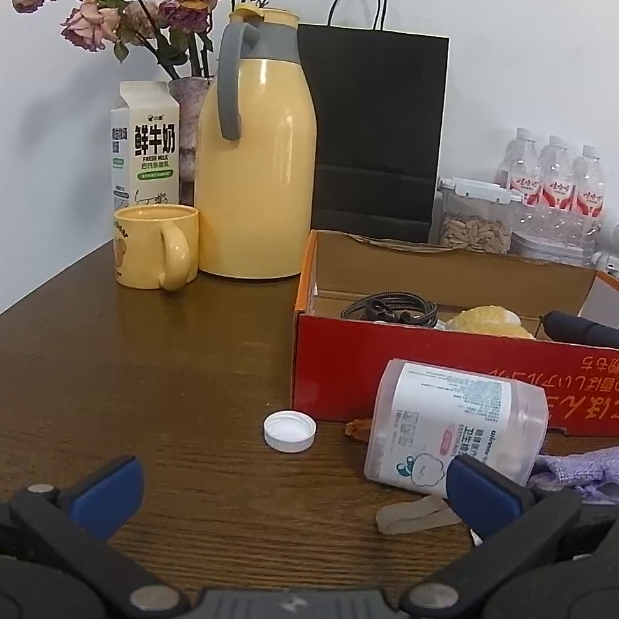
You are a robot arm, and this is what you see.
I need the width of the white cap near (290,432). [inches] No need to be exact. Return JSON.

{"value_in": 1}

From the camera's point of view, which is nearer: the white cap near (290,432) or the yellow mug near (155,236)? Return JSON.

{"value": "white cap"}

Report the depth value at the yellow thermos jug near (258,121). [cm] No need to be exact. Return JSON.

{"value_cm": 46}

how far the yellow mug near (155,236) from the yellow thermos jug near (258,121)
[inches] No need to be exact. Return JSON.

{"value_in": 6}

